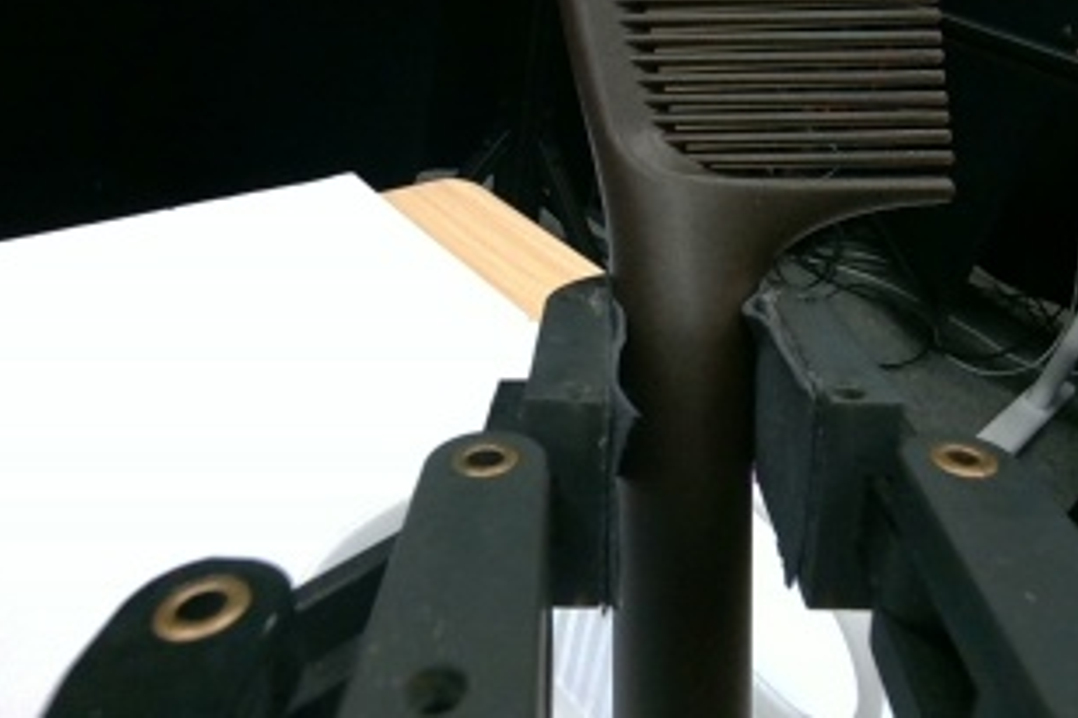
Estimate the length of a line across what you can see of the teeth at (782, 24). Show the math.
Real span ≈ 4.0 cm
Edges: (627, 29), (935, 21)
Span in pixels = √((935 - 627)² + (29 - 21)²) = 308 px
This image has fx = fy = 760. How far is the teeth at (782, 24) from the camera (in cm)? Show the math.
Depth = focal length · real span / span in pixels = 760 · 4.0 / 308 = 9.9 cm
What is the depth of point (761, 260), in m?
0.097
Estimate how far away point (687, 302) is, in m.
0.095
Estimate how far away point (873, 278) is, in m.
1.895
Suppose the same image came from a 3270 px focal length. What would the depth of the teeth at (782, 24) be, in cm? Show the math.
Depth = focal length · real span / span in pixels = 3270 · 4.0 / 308 = 42.5 cm
